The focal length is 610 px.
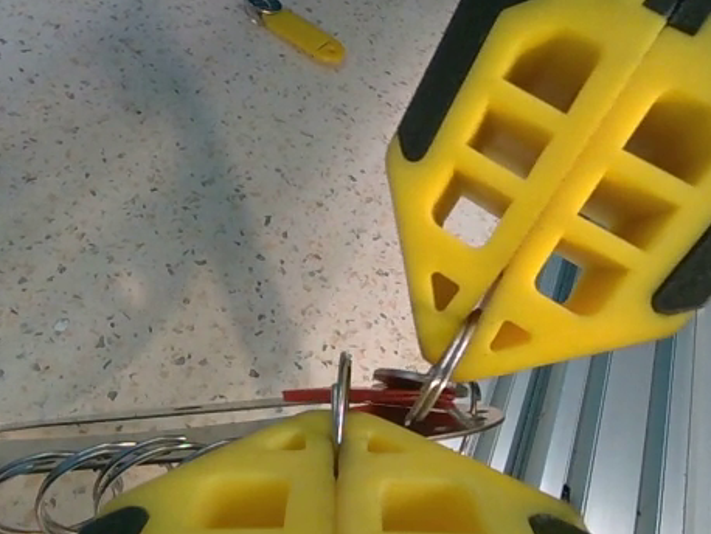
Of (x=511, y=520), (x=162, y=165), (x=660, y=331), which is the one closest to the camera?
(x=511, y=520)

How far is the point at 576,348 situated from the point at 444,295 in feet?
0.070

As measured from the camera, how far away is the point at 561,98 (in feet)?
0.288

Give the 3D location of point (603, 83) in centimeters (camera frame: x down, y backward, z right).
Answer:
(-2.4, -8.0, 3.3)

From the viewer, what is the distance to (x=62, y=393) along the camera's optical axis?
180 mm

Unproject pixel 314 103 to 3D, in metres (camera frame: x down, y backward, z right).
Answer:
(-0.079, -0.285, -0.020)

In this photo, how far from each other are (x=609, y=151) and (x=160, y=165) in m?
0.191

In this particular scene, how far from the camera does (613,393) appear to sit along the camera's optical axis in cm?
25.7

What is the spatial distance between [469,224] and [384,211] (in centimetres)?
4.2

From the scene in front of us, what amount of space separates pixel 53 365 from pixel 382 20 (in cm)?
25.8

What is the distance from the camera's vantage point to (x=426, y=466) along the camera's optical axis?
0.076 meters

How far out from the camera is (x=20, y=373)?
0.179 meters

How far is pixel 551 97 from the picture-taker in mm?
88

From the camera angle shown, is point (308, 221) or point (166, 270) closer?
point (166, 270)

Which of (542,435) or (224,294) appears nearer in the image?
(224,294)

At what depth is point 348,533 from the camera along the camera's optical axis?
0.062 meters

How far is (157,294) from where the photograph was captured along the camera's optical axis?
0.680ft
